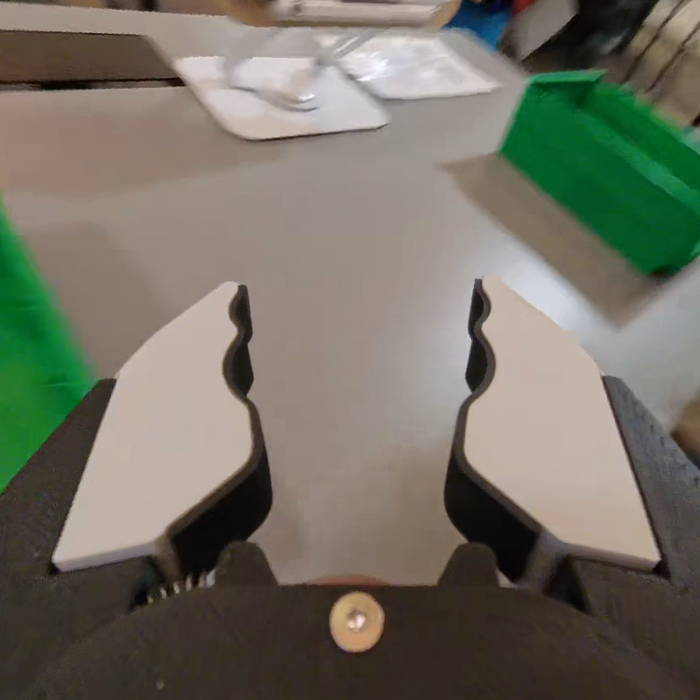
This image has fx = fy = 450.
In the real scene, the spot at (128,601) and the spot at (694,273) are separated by seventy-three centimetres, point to point.
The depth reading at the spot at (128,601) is six centimetres.
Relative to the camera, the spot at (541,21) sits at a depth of two hundred seventy-nine centimetres.
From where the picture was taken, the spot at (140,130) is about forty-three centimetres away.
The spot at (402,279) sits forty-one centimetres from the camera.
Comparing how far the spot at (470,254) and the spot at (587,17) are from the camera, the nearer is the spot at (470,254).
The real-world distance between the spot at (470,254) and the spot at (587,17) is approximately three hundred seventy-one centimetres.
